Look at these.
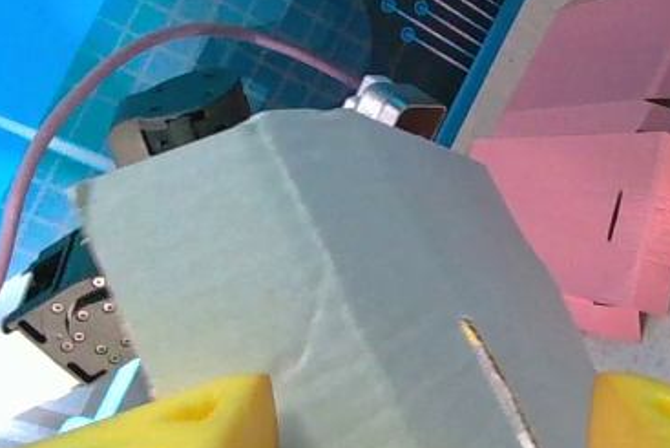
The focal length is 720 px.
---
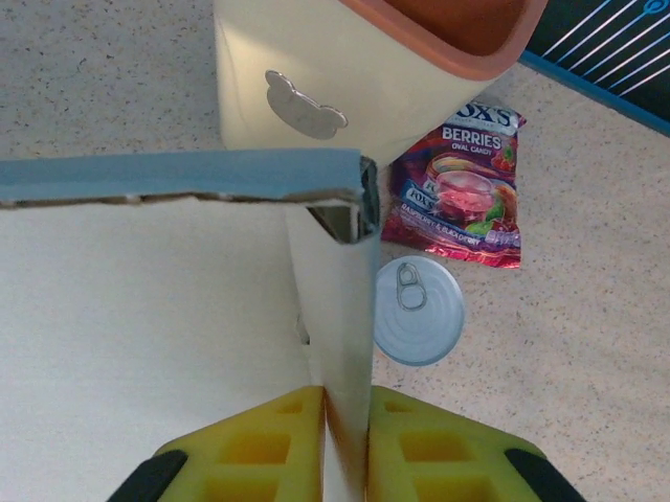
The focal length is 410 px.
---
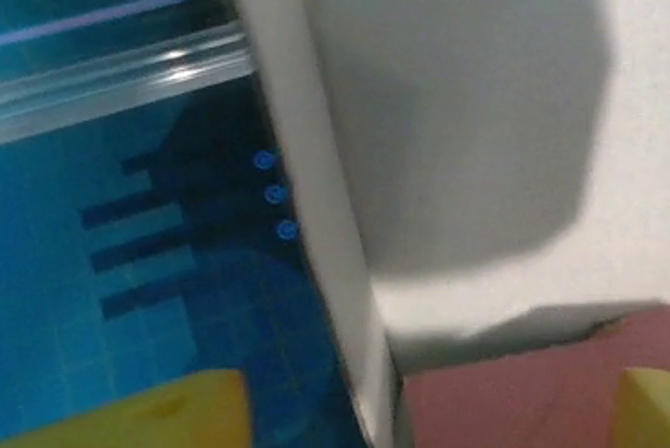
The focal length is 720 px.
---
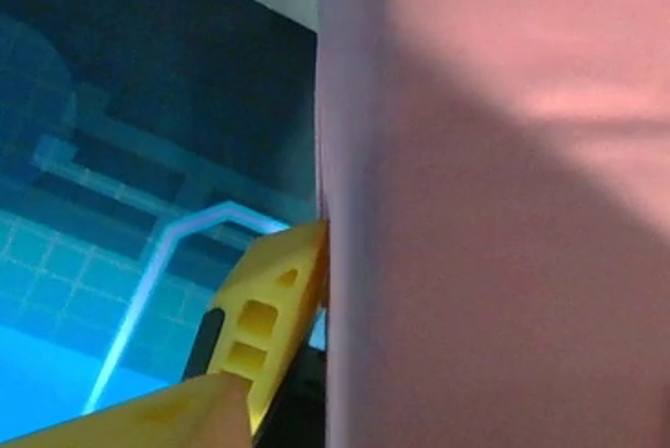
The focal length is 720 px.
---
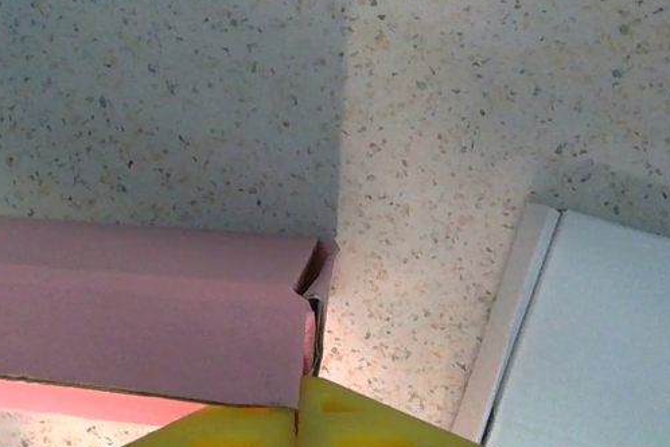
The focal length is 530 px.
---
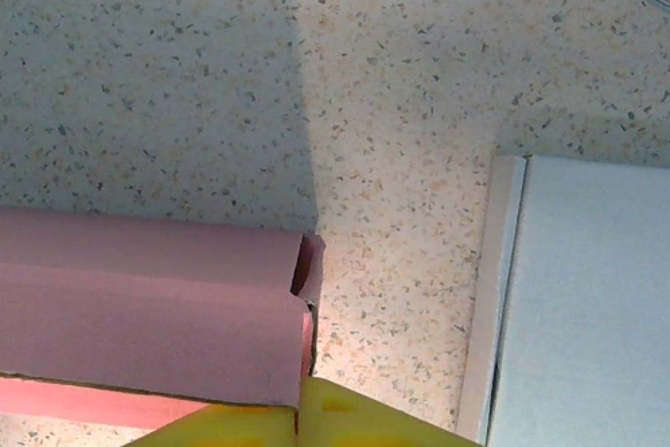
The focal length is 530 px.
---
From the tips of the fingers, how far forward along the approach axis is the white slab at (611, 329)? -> 8.7 centimetres
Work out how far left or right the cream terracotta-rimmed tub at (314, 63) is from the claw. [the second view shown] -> left: 1.1 centimetres
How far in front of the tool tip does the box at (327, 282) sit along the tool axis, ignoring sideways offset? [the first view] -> 1.4 centimetres
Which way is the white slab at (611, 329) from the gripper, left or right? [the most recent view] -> right
